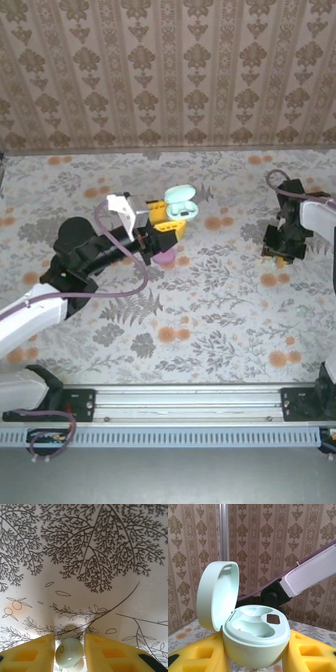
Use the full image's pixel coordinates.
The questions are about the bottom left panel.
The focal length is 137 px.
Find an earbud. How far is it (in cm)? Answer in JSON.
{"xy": [69, 652], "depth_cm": 8.2}
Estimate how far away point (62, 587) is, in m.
0.08
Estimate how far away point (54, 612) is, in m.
0.09
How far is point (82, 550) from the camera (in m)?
0.07
